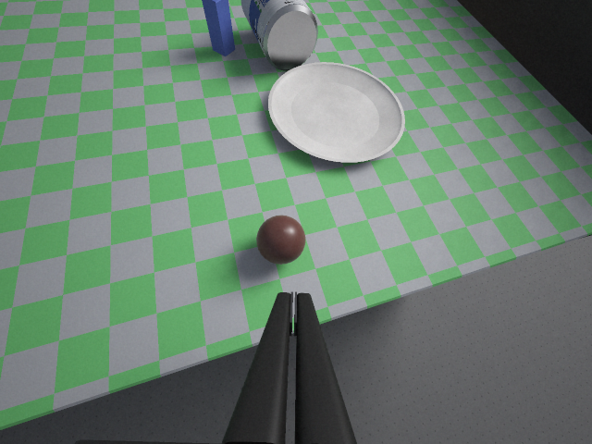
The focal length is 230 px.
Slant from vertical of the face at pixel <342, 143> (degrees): 88
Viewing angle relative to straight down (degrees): 24
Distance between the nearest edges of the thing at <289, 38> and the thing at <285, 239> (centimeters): 22.6
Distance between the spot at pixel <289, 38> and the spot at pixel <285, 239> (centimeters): 26.3
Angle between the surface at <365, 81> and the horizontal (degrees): 21
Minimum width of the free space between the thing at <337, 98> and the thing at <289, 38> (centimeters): 0.6
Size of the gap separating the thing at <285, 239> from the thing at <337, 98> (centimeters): 8.6
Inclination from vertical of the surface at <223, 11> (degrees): 0
